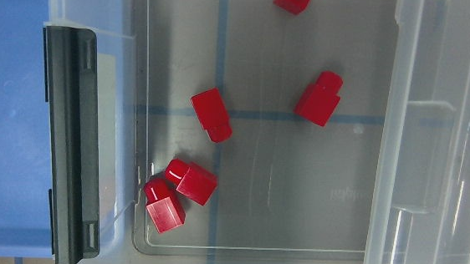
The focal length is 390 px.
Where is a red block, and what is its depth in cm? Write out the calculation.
Location: (195, 181)
Edge pixels: (168, 166), (212, 192)
Span in pixels = √((212 - 168)² + (192 - 166)²) = 51 px
Physical span ≈ 5.6 cm
Distance from the camera = focal length × physical span / span in pixels = 390 × 5.6 / 51 = 42.8 cm
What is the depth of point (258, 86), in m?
0.435
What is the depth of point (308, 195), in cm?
45.1
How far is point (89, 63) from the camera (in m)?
0.240
